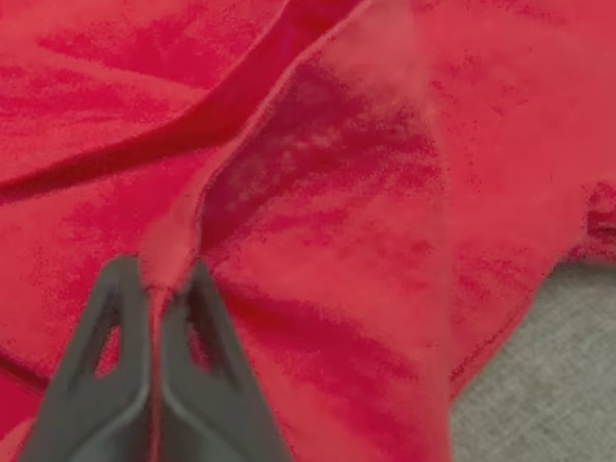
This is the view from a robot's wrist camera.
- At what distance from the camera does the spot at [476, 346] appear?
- The image puts the spot at [476, 346] at a depth of 15.3 cm.
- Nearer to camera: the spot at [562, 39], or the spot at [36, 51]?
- Of the spot at [562, 39] and the spot at [36, 51], the camera is closer to the spot at [36, 51].
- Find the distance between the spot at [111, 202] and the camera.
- The z-distance from the camera to the spot at [111, 202] is 13.0 cm.
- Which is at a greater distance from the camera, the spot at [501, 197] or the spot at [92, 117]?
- Out of the spot at [501, 197] and the spot at [92, 117], the one further from the camera is the spot at [501, 197].
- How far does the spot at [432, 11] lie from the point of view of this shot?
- The spot at [432, 11] has a depth from the camera of 19.2 cm.
